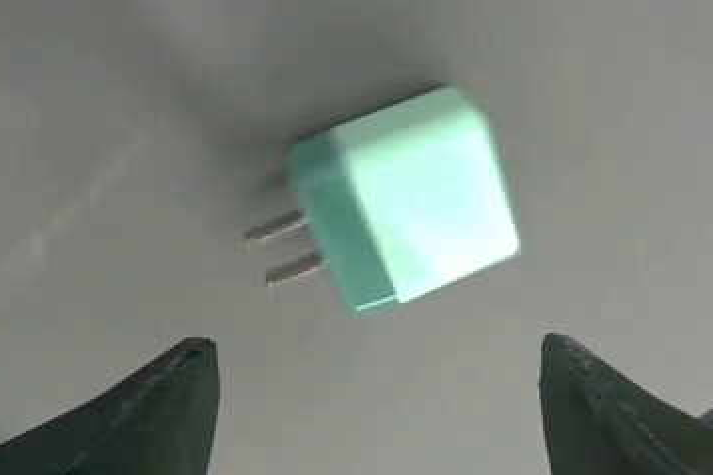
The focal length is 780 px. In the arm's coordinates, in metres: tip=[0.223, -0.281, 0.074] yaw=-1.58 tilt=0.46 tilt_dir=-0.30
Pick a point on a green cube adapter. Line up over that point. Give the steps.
Green cube adapter: pixel (404, 210)
Spot straight below the gripper: (356, 277)
Offset right in the picture ≈ 0.011 m
Offset up in the picture ≈ 0.017 m
Picture right, in the arm's axes = (cos(yaw), sin(yaw)) = (cos(-1.58), sin(-1.58)) = (-0.009, -1.000)
Picture up, in the arm's axes = (-sin(yaw), cos(yaw)) = (1.000, -0.009)
Move = offset right × picture right + offset up × picture up = 0.011 × (-0.009, -1.000) + 0.017 × (1.000, -0.009) = (0.017, -0.011) m
Target = tip + move = (0.223, -0.281) + (0.017, -0.011) = (0.240, -0.292) m
Length of the move = √(0.017² + (-0.011)²) = 0.02025 m
Already lined up (within 0.02 m)? 0.02025 ≥ 0.02, so no
